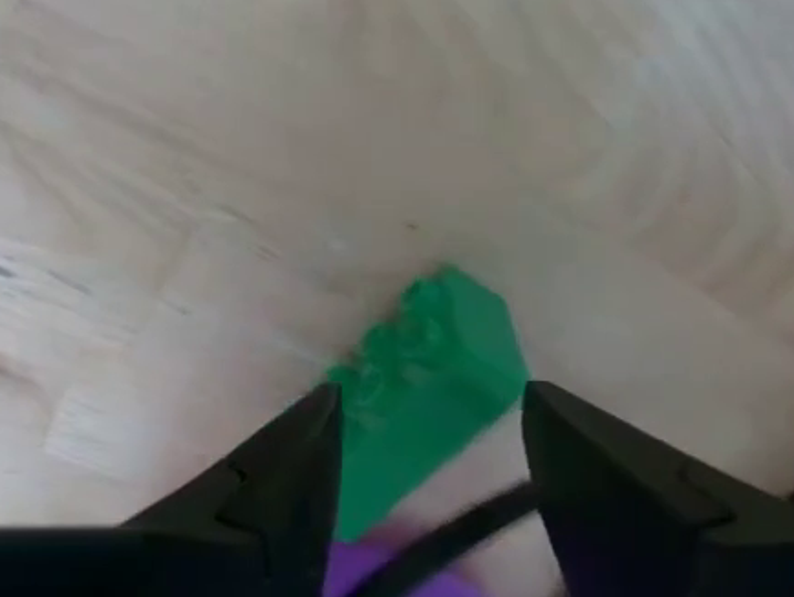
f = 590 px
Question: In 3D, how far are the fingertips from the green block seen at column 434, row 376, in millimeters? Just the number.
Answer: 8

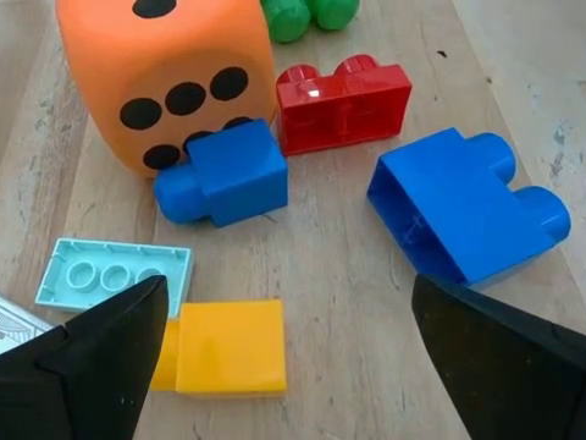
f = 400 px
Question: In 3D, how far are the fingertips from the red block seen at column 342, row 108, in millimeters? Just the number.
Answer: 114

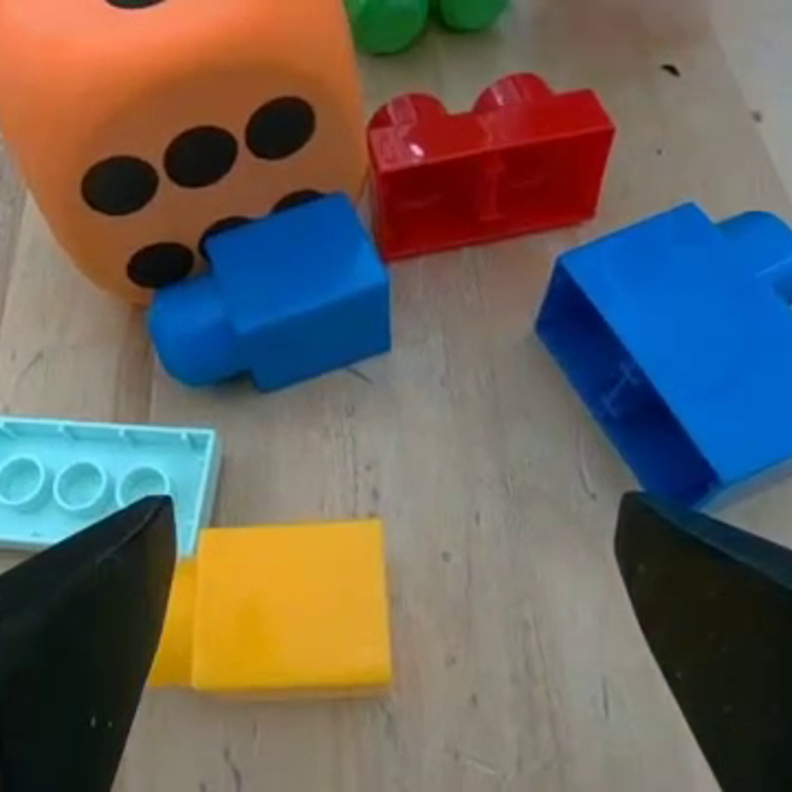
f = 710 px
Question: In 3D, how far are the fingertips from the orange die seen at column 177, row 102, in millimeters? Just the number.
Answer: 96

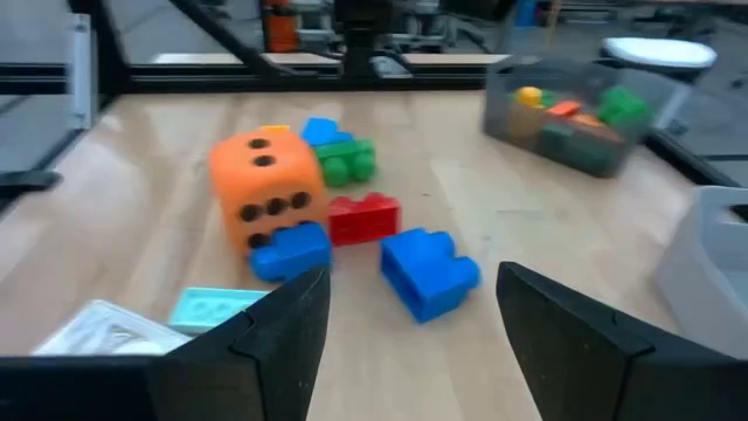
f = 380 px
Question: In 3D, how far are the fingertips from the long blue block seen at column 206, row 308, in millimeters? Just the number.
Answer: 210

